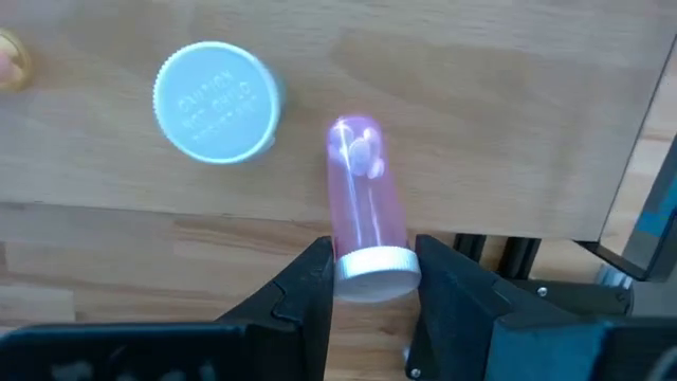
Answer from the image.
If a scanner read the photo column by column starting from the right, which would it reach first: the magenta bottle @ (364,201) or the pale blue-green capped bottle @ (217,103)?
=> the magenta bottle
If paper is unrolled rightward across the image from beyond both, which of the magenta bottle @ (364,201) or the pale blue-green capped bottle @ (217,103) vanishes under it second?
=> the magenta bottle
